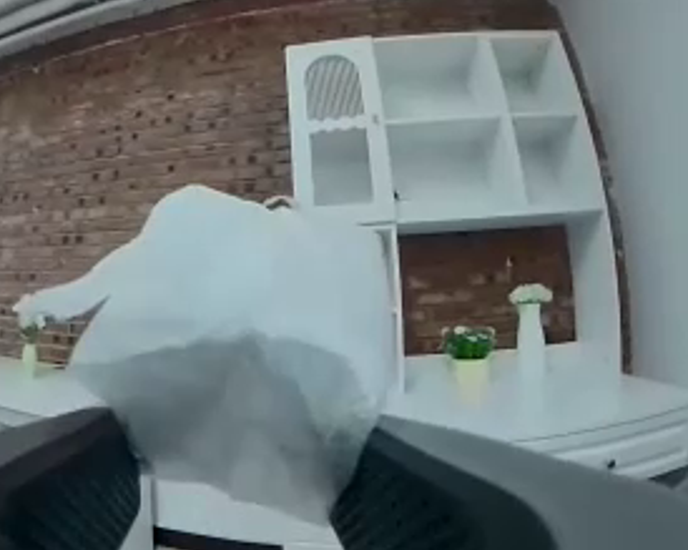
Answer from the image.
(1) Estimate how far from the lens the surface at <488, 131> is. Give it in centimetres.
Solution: 124.2
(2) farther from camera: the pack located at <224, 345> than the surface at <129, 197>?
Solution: no
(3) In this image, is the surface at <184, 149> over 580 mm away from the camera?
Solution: yes
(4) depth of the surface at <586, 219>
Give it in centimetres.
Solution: 123.6
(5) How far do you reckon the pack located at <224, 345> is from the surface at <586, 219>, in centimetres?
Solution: 144.8
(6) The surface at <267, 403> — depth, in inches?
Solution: 3.2
